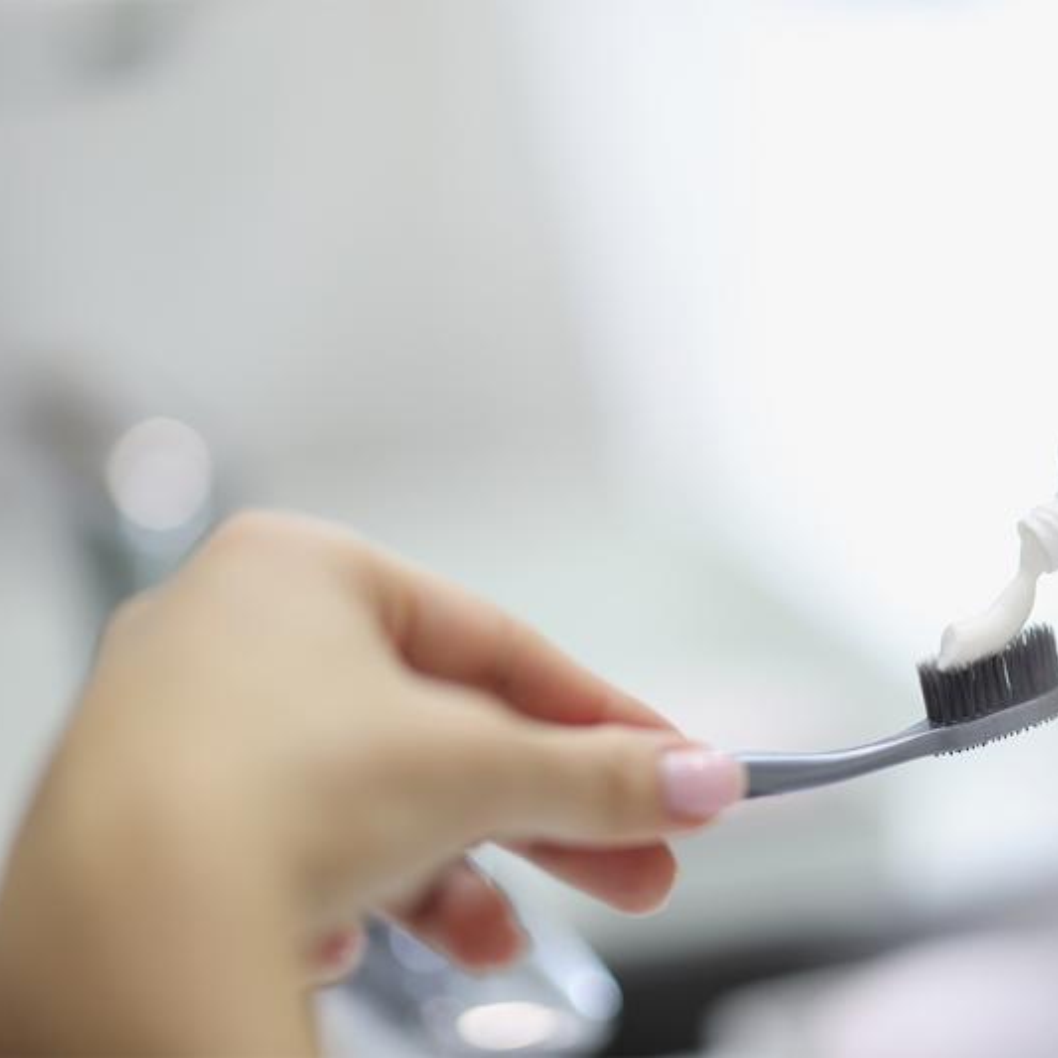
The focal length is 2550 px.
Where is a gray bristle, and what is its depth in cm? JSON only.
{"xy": [993, 679], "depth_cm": 49.2}
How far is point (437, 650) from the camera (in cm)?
43.3
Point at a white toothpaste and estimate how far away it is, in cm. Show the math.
Position in the image: (995, 614)
Edges: (949, 667), (1047, 556)
Size in the image = √((1047 - 949)² + (667 - 556)²) = 148 px
True size ≈ 2.9 cm
Depth = focal length × true size / size in the image = 2550 × 2.9 / 148 = 50.0 cm
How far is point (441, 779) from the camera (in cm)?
38.0
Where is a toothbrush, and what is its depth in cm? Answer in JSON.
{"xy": [947, 721], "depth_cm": 48.9}
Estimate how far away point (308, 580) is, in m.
0.400
